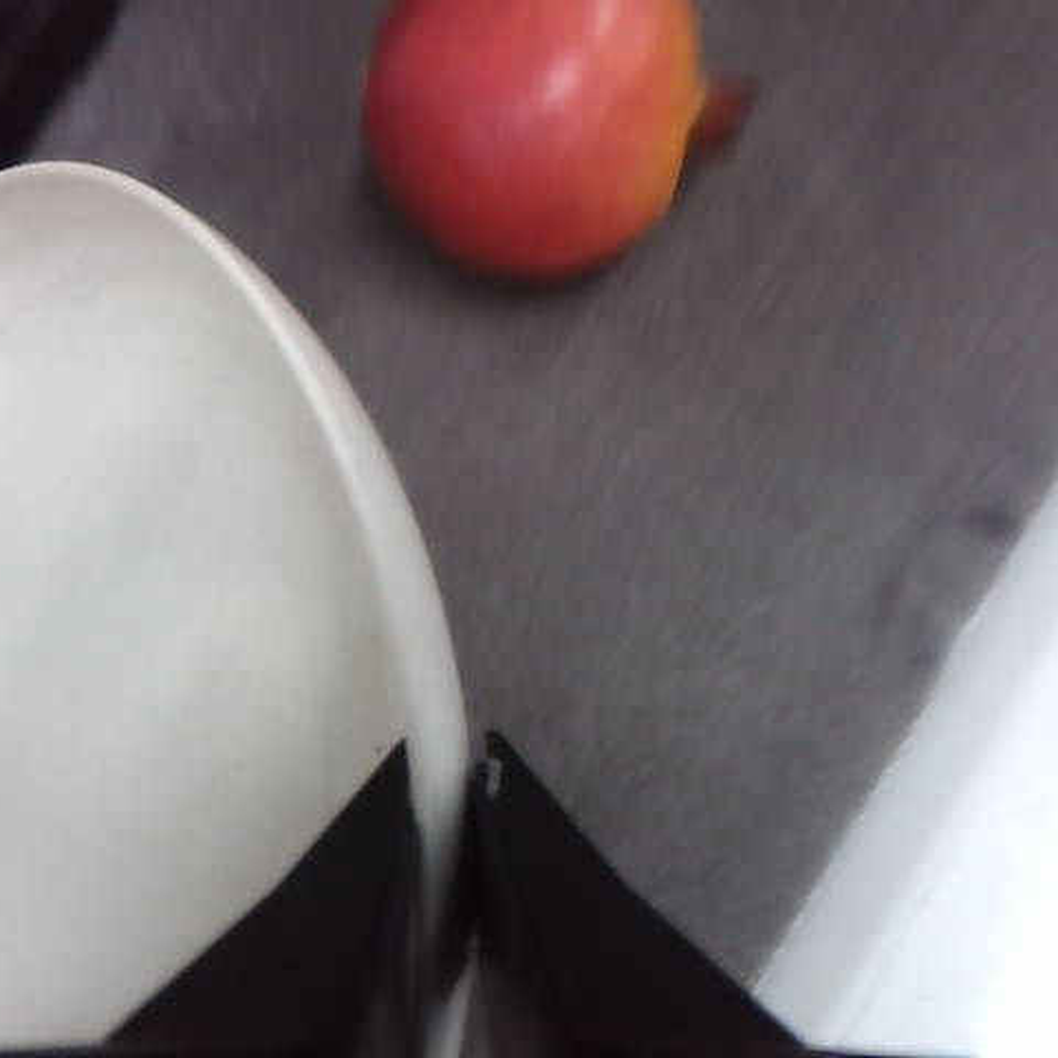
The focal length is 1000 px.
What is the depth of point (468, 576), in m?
0.253
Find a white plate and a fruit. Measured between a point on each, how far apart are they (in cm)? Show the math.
White plate: at (111, 629), depth ≈ 18.7 cm
Fruit: at (534, 126), depth ≈ 21.6 cm
Gap across the image ≈ 13.3 cm
Depth gap = 21.6 - 18.7 = 2.9 cm
Straight-line distance = sqrt(gap across the image^2 + depth gap^2) = sqrt(13.3^2 + 2.9^2) = 13.6 cm
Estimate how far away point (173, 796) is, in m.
0.171
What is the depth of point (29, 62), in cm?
30.5
